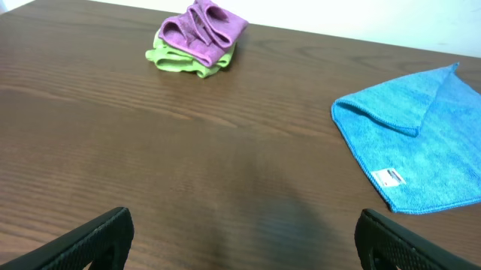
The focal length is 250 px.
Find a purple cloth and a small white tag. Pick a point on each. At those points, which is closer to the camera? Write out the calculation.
Purple cloth: at (203, 31), depth ≈ 36.4 cm
Small white tag: at (388, 178), depth ≈ 28.1 cm
Compare the depths: 28.1 < 36.4
Answer: small white tag
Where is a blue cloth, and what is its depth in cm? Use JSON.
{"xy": [408, 121], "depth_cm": 33.6}
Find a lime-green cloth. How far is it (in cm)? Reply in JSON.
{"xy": [173, 60], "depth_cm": 37.6}
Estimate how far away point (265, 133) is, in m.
0.318
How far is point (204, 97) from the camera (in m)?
0.358
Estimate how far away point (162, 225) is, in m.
0.223
